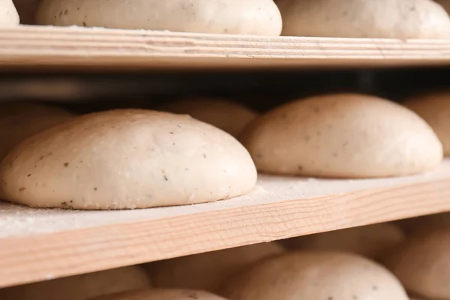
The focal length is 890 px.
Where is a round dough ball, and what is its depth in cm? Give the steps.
Pixel: (343, 139)
Opposite edges: (241, 137), (440, 143)
Span in pixels = sqrt((440 - 241)^2 + (143 - 137)^2) = 199 px
True span ≈ 19.0 cm
Depth = focal length * true span / span in pixels = 890 * 19.0 / 199 = 85.0 cm
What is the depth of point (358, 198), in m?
0.764
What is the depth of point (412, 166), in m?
0.837
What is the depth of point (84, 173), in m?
0.705
